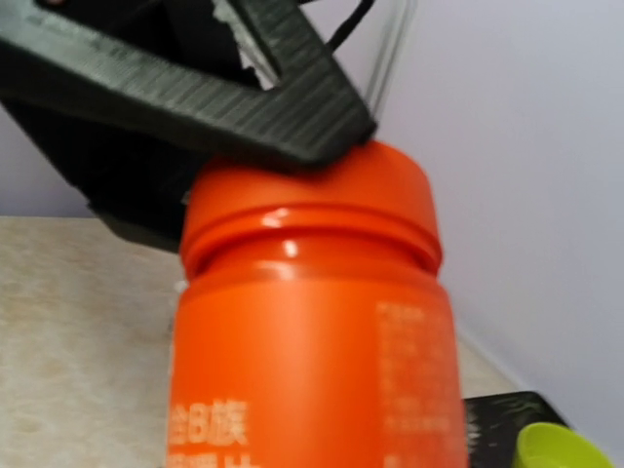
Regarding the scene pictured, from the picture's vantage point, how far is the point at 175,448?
0.231ft

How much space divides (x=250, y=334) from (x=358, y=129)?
0.034m

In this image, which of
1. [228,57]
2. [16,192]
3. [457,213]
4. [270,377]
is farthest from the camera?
[457,213]

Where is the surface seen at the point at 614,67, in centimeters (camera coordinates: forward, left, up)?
(54.3, -38.3, 20.7)

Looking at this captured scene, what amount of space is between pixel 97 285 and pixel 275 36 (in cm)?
55.0

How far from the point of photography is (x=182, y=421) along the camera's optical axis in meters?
0.070

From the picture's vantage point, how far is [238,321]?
69 mm

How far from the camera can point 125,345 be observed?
1.595 ft

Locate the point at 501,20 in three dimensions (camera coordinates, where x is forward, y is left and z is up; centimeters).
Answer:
(68.4, -29.2, 32.1)

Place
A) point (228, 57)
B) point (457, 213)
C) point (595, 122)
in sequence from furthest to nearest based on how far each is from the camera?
1. point (457, 213)
2. point (595, 122)
3. point (228, 57)

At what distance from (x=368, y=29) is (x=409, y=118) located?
178mm

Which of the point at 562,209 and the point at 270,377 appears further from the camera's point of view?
the point at 562,209

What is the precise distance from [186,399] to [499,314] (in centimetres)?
68.6

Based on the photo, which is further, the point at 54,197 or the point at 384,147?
the point at 54,197

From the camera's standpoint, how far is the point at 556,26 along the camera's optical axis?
1.998 feet

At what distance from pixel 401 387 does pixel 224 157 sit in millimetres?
48

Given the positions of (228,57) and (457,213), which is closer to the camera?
(228,57)

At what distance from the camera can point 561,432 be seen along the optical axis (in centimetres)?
45.6

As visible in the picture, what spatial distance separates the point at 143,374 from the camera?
457mm

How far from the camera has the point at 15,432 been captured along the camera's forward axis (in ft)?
1.143

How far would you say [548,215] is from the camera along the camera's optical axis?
62.4cm

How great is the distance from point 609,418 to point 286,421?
63.8cm

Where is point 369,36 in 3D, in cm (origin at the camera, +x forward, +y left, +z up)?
(85.7, -11.2, 35.6)
